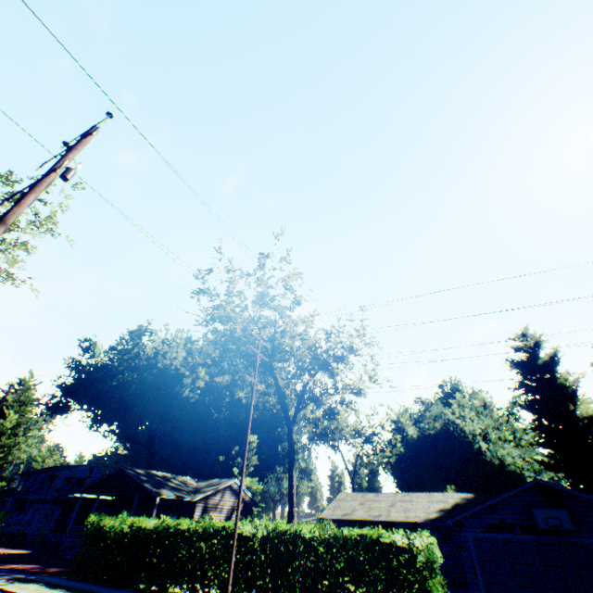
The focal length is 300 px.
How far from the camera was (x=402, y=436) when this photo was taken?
60062 mm

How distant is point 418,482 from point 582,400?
3292cm

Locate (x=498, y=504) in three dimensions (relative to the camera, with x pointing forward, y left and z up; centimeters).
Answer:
(1811, -1231, -1270)

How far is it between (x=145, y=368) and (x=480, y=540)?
5394cm

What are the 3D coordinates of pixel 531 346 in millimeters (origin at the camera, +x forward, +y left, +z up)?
(38156, -30227, -6498)

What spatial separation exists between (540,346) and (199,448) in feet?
180

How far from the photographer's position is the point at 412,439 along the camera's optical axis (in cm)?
5409

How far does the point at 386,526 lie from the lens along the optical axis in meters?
23.7

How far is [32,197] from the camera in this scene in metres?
6.75

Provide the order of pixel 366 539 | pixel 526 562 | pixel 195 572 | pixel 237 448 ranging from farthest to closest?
pixel 237 448 → pixel 526 562 → pixel 195 572 → pixel 366 539

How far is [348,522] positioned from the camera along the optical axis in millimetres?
24922

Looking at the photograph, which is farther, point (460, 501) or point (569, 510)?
point (460, 501)

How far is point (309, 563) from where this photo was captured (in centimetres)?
1370

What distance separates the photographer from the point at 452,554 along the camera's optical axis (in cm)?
2125

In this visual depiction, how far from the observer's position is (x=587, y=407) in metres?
32.0

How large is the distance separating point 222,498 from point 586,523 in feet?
97.9

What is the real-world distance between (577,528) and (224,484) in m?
28.7

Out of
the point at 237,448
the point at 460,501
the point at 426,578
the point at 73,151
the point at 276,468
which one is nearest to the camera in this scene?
the point at 73,151

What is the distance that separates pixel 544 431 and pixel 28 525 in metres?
72.4

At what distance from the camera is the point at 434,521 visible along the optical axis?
21.8 meters

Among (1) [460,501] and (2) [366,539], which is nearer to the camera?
(2) [366,539]

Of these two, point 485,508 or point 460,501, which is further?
point 460,501

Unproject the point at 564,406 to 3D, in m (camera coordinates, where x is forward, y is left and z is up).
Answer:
(33.44, -30.25, -12.38)
